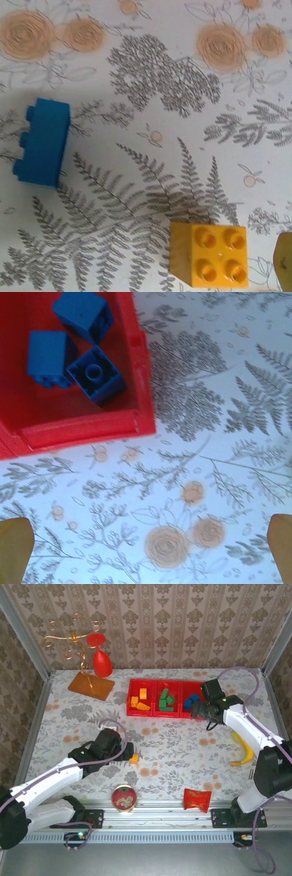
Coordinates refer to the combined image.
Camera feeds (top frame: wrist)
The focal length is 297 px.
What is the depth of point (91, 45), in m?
0.214
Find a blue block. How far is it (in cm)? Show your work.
Position in the image: (43, 141)
Edges: (34, 183), (50, 99)
Span in the image = √((50 − 34)² + (183 − 99)²) = 86 px
Physical span ≈ 4.7 cm
Depth = focal length × physical span / span in the image = 297 × 4.7 / 86 = 16.2 cm
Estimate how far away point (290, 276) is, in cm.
8.6
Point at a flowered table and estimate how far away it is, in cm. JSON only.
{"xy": [194, 73], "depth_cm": 22.1}
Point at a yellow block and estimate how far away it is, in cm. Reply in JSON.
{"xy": [210, 254], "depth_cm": 15.4}
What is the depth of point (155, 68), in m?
0.218
